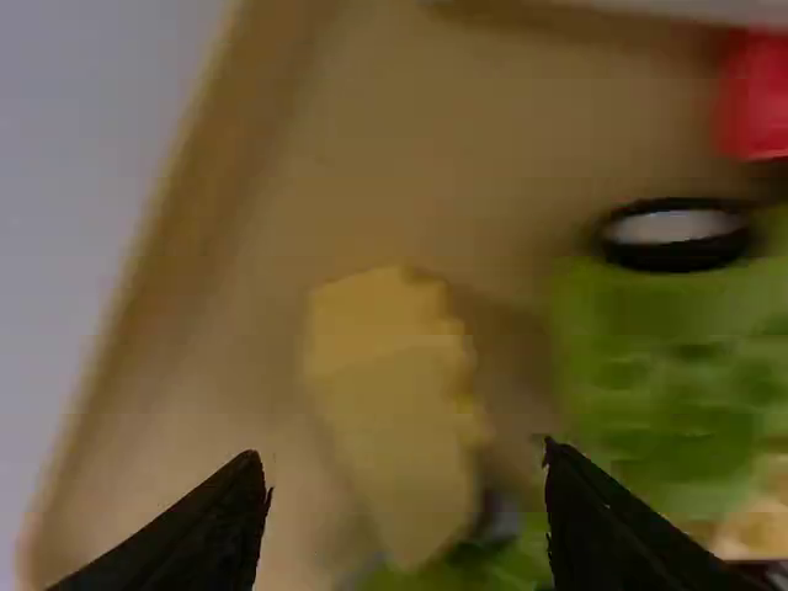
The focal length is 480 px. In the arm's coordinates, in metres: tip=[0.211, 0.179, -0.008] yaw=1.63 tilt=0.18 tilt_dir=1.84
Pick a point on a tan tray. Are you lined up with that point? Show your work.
Tan tray: at (450, 140)
Spot straight below the gripper: (406, 472)
Offset right in the image ≈ 0.012 m
Offset up in the image ≈ 0.060 m
Image right, in the arm's axes = (cos(yaw), sin(yaw)) = (cos(1.63), sin(1.63)) = (-0.059, 0.998)
Image up, in the arm's axes = (-sin(yaw), cos(yaw)) = (-0.998, -0.059)
Move = offset right * image right + offset up * image up = 0.012 * (-0.059, 0.998) + 0.060 * (-0.998, -0.059) = (-0.061, 0.008) m
New position = tip + move = (0.211, 0.179) + (-0.061, 0.008) = (0.150, 0.187) m
Distance to move = sqrt((-0.061)^2 + 0.008^2) = 0.062 m
Lined up (within 0.02 m)? 0.062 >= 0.02, so no
